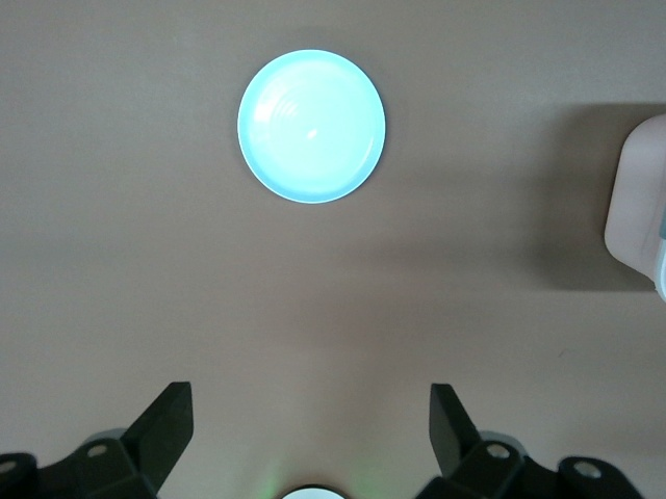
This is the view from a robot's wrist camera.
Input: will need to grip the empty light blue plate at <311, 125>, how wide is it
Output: 18.8 cm
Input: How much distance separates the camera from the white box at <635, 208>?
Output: 48.2 cm
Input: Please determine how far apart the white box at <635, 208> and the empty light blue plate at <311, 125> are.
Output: 40.8 cm
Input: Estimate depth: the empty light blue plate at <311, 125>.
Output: 51.5 cm
